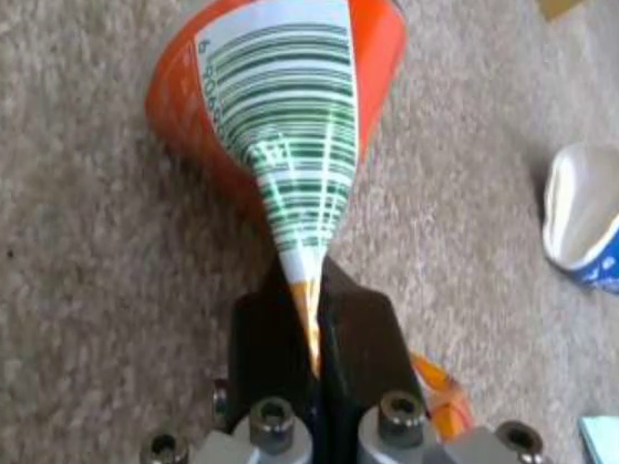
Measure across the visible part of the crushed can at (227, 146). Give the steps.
Real size ≈ 5.0 cm
Edge pixels: (152, 127), (353, 180)
Apparent size = √((353 - 152)² + (180 - 127)²) = 208 px
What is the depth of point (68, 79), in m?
0.12
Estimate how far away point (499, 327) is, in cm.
26.9
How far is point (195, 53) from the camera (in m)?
0.12
